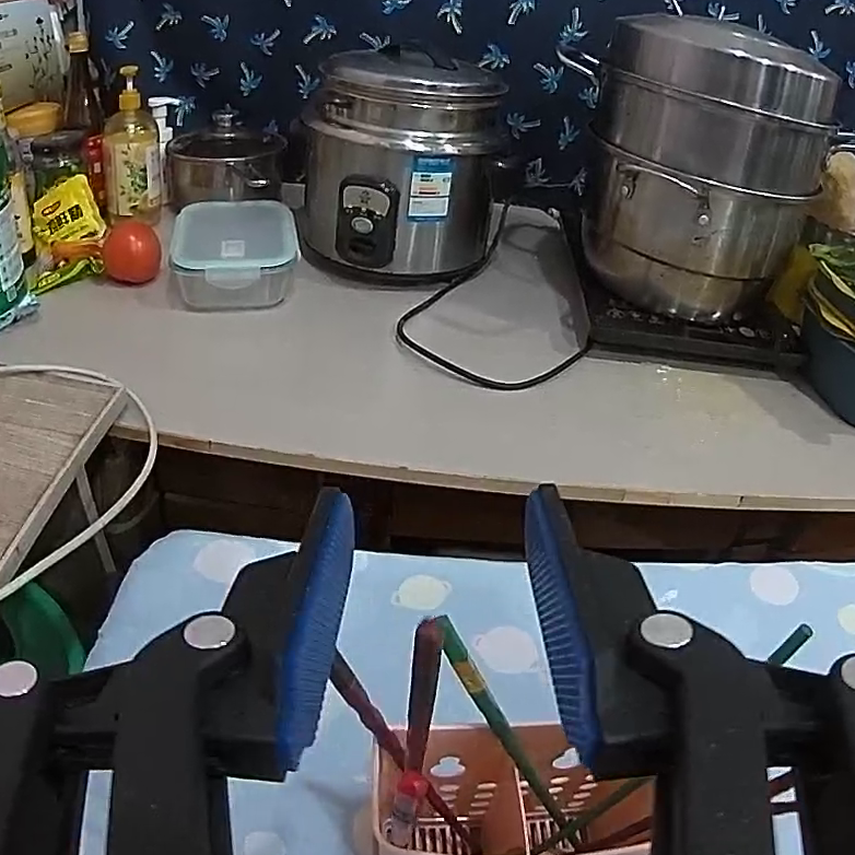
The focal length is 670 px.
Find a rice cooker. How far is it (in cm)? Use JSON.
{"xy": [402, 164], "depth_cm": 73.6}
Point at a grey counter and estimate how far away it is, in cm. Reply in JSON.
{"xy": [545, 407], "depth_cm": 64.5}
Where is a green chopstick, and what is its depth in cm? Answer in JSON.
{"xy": [484, 698], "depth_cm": 23.6}
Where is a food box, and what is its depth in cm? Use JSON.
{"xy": [231, 256], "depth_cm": 71.4}
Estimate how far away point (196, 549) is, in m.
0.497
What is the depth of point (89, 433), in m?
0.493
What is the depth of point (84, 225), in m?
0.779
